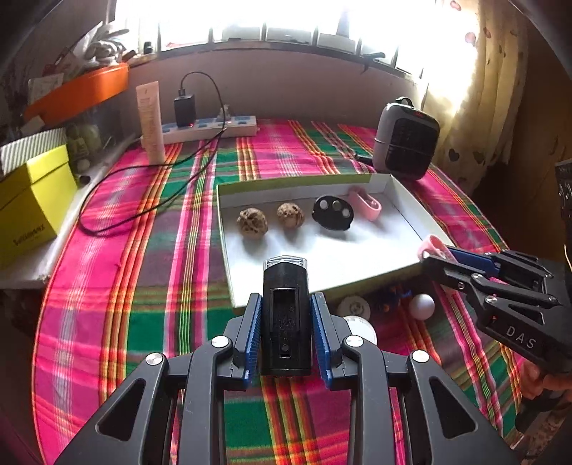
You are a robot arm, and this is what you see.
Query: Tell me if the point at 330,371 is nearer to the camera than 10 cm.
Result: yes
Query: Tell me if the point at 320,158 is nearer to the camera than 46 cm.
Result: yes
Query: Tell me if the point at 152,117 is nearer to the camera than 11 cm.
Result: no
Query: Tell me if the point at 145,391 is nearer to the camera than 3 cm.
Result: no
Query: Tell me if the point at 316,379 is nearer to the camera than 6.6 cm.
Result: no
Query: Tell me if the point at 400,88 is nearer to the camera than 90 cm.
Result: yes
